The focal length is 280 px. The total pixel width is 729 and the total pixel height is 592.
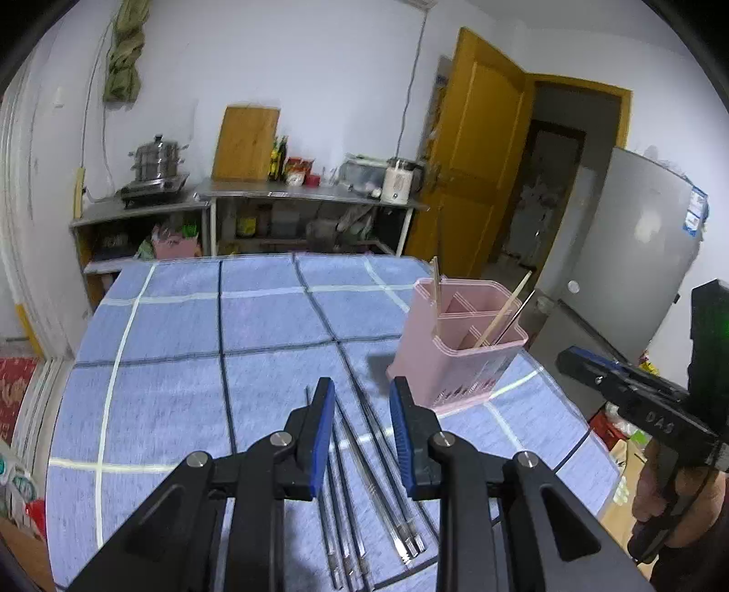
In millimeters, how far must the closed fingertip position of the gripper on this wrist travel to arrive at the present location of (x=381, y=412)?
214

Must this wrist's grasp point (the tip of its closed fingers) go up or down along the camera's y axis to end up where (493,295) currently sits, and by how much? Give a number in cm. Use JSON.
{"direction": "up", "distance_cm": 6.0}

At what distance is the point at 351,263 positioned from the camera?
643 millimetres

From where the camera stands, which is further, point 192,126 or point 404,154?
point 404,154

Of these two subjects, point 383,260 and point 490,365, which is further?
point 383,260

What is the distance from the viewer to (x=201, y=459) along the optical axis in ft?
0.21

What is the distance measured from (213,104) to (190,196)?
61.4cm

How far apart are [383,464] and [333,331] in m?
0.22

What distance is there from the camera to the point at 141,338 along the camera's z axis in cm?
32.1

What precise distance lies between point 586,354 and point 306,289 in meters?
0.46

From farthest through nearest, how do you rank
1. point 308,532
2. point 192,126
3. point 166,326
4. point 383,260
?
point 192,126 > point 383,260 > point 166,326 > point 308,532

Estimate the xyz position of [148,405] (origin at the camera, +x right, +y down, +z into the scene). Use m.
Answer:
(-0.246, 0.108, 0.245)

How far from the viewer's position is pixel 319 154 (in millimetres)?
1480

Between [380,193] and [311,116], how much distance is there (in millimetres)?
638

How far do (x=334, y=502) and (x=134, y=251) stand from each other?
1.39 meters

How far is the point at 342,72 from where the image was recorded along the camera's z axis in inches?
47.49

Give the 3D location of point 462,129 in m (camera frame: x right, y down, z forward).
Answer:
(0.603, -1.089, 1.327)

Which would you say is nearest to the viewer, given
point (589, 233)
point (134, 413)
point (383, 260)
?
point (134, 413)

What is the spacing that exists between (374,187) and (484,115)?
0.89m

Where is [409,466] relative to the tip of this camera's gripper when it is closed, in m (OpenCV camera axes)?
(0.014, 0.010, -0.059)

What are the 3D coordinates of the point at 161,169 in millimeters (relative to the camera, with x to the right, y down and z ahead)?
(-912, -656, 916)

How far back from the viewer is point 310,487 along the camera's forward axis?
6.5 cm

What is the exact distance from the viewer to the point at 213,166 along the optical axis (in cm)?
125.7

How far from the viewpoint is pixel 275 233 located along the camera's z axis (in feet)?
5.01

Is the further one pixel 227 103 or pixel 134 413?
pixel 227 103

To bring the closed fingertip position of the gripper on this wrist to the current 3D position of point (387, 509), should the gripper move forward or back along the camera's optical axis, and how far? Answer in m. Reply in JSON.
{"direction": "forward", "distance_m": 0.092}

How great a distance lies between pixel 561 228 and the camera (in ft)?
7.69
